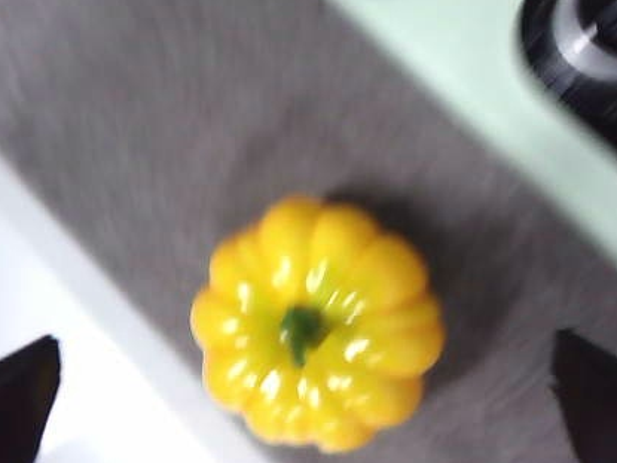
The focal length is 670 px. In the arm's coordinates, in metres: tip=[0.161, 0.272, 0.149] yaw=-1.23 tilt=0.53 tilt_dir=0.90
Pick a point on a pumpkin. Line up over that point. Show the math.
Pumpkin: at (315, 322)
Going straight down, the gripper lands at: (390, 310)
Offset right in the image ~ -0.023 m
Offset up in the image ~ -0.004 m
Image right, in the arm's axes = (cos(yaw), sin(yaw)) = (cos(-1.23), sin(-1.23)) = (0.334, -0.942)
Image up, in the arm's axes = (-sin(yaw), cos(yaw)) = (0.942, 0.334)
Move = offset right * image right + offset up * image up = -0.023 * (0.334, -0.942) + (-0.004) * (0.942, 0.334) = (-0.011, 0.020) m
Target = tip + move = (0.161, 0.272) + (-0.011, 0.020) = (0.150, 0.292) m
Length of the move = sqrt((-0.011)**2 + 0.020**2) = 0.023 m
Lined up before the move (within 0.02 m)? 0.023 >= 0.02, so no
